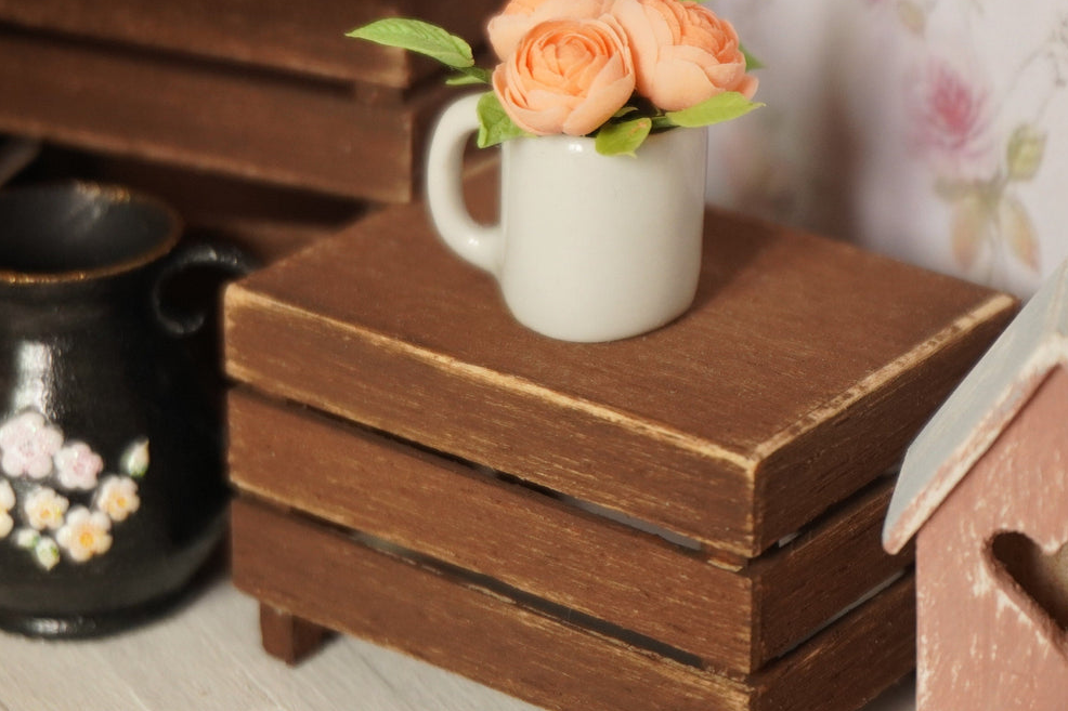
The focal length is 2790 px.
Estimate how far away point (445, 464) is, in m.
0.146
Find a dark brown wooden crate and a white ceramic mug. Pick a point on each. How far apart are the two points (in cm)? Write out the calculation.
Dark brown wooden crate: at (640, 403), depth ≈ 14.0 cm
White ceramic mug: at (578, 227), depth ≈ 14.3 cm
Gap in the image plane ≈ 0.9 cm
Depth gap = 14.3 − 14.0 = 0.3 cm
Total distance = √(gap in the image plane² + depth gap²) = √(0.9² + 0.3²) = 0.9 cm
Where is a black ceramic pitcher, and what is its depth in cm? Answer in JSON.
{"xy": [68, 413], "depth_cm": 15.5}
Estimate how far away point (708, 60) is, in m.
0.140
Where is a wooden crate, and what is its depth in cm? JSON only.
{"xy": [304, 29], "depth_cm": 16.2}
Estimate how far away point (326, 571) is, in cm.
15.3
